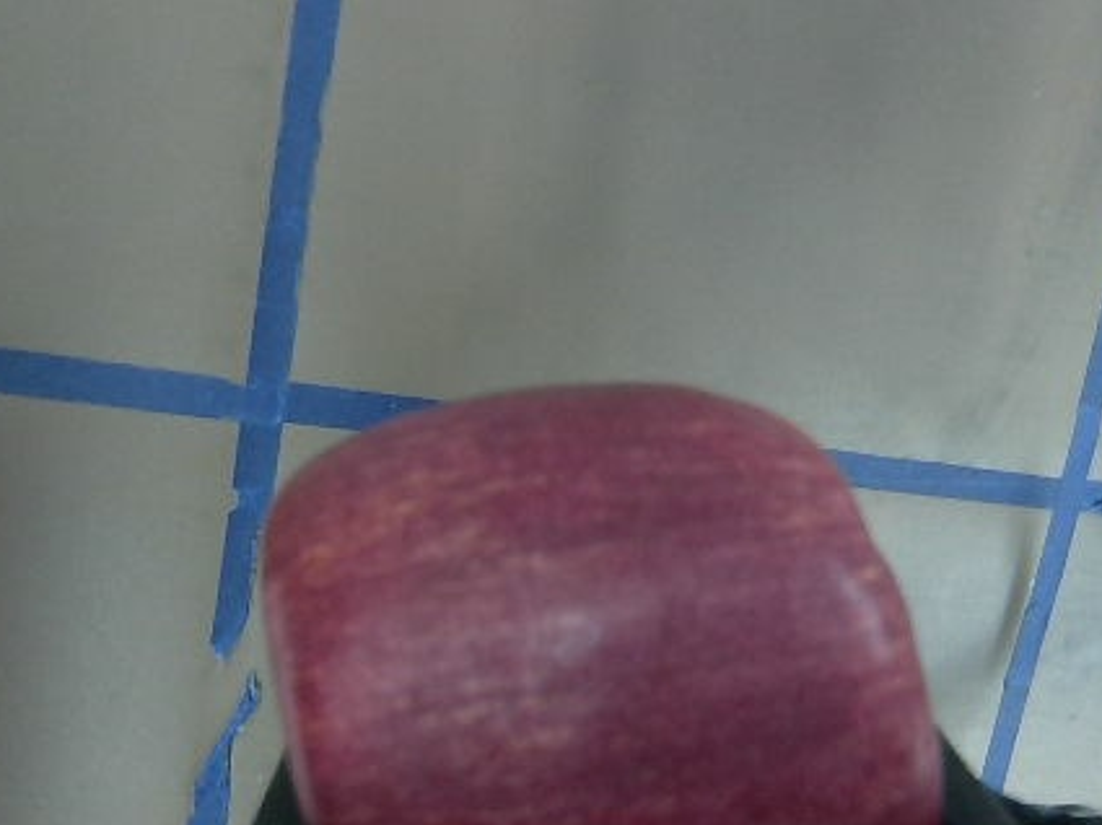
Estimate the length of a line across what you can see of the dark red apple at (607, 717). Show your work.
Actual span ≈ 6.7 cm
Opposite edges: (298, 792), (910, 645)
Span in the image = √((910 − 298)² + (792 − 645)²) = 629 px
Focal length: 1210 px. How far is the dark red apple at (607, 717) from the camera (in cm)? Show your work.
Distance from the camera = focal length × actual span ÷ span in the image = 1210 × 6.7 ÷ 629 = 12.9 cm
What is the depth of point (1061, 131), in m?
0.335
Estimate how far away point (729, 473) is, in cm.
13.2
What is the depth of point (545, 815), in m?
0.119
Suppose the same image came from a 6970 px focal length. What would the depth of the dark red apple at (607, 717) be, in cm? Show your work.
Distance from the camera = focal length × actual span ÷ span in the image = 6970 × 6.7 ÷ 629 = 74.2 cm
